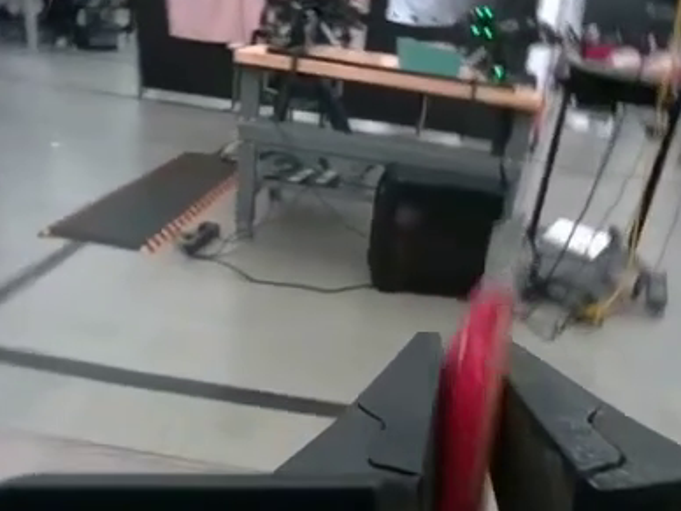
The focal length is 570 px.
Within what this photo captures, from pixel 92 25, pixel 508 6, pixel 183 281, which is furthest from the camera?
pixel 92 25

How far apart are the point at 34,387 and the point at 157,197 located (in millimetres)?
1535

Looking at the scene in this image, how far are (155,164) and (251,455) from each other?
8.117 feet

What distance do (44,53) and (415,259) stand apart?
16.726ft

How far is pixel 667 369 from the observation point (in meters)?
2.00

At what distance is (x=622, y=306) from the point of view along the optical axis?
241.7cm

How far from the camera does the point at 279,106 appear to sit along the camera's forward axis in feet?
8.59

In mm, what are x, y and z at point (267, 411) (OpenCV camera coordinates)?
(-202, 444, 1646)

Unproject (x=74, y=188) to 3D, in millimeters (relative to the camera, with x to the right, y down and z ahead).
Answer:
(-1336, -338, 3045)

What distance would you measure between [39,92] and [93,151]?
1.60 m

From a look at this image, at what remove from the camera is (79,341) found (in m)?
1.87

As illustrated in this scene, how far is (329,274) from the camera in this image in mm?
2452

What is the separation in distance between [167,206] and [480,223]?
158.9cm

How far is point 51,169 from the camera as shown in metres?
3.24

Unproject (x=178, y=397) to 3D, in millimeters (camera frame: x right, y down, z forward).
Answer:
(-456, 405, 1673)

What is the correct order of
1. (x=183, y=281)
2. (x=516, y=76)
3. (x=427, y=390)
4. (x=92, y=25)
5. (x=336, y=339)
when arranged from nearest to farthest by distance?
(x=427, y=390)
(x=336, y=339)
(x=183, y=281)
(x=516, y=76)
(x=92, y=25)

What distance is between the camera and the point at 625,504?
0.147 feet

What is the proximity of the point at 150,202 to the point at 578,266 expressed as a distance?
2.12 meters

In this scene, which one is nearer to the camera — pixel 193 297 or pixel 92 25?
pixel 193 297

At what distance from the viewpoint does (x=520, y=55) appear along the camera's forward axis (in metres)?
2.70

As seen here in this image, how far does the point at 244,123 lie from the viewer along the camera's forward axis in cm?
255.8

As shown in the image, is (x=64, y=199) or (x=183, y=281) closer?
(x=183, y=281)

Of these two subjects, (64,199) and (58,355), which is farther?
(64,199)
